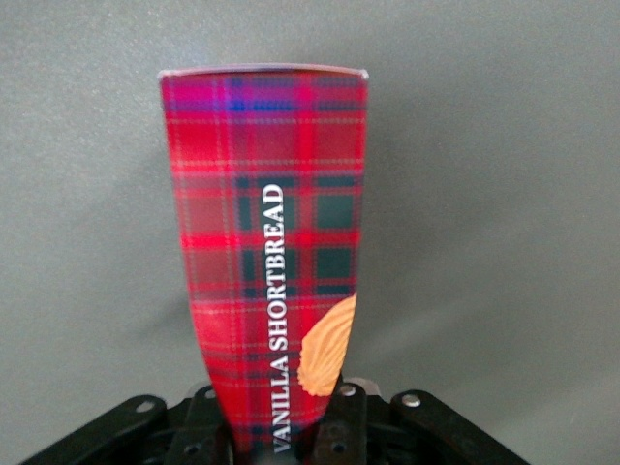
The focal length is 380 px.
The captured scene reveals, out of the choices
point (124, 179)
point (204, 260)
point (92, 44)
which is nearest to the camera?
point (204, 260)

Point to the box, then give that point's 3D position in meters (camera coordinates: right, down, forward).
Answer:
(266, 263), at (-0.010, 0.006, 0.083)

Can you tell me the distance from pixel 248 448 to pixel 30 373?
16.8 centimetres

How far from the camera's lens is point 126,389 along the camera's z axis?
8.33 inches

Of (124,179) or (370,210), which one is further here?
(370,210)

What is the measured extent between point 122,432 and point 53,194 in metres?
0.122

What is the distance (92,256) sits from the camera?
18.2cm

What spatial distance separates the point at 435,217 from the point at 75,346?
204mm

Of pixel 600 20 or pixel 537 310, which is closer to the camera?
pixel 600 20

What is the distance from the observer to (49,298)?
0.187m

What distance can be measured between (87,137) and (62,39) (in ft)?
0.125

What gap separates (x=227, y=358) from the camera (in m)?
0.090

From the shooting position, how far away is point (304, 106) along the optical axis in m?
0.074

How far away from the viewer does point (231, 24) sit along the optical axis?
0.157m

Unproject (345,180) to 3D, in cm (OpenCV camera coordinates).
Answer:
(0.7, -1.2, 8.0)

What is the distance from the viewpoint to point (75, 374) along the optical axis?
20.3 centimetres

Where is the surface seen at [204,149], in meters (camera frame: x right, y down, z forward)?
(-0.021, -0.017, 0.074)

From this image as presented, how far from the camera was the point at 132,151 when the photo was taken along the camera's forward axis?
0.552 ft
